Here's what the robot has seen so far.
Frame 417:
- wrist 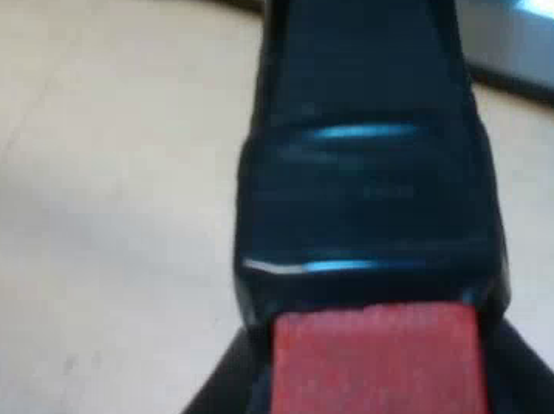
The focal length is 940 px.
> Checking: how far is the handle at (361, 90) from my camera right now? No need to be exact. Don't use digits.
ten centimetres
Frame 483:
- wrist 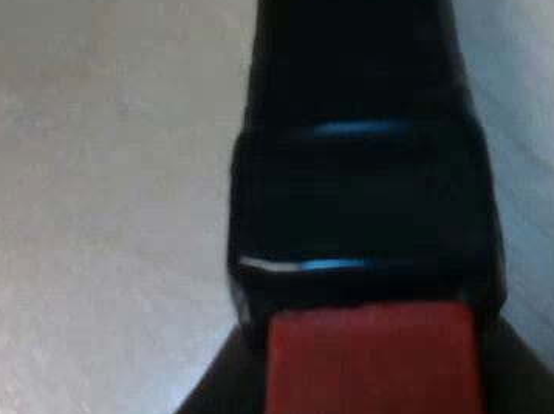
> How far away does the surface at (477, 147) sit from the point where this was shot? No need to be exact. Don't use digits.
ten centimetres
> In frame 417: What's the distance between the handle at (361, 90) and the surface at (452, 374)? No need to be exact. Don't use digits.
three centimetres
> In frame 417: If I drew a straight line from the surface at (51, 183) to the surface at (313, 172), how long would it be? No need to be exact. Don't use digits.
twenty-three centimetres
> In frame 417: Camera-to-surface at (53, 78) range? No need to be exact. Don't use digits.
thirty-three centimetres
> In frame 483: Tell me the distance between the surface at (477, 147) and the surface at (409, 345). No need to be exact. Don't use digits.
two centimetres
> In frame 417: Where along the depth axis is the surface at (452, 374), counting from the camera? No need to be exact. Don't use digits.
nine centimetres
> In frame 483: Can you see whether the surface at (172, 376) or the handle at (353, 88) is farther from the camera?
the surface at (172, 376)
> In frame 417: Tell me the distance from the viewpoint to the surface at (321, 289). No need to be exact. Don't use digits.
nine centimetres
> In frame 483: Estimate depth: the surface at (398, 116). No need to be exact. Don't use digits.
ten centimetres
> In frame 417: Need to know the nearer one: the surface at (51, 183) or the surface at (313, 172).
the surface at (313, 172)
